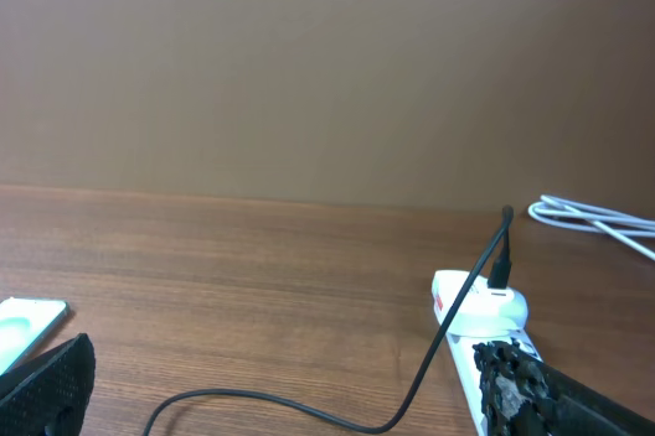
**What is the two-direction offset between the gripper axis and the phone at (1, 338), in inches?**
left: 9.8 inches and down: 6.7 inches

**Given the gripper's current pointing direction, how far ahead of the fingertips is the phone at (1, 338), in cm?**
19.3 centimeters

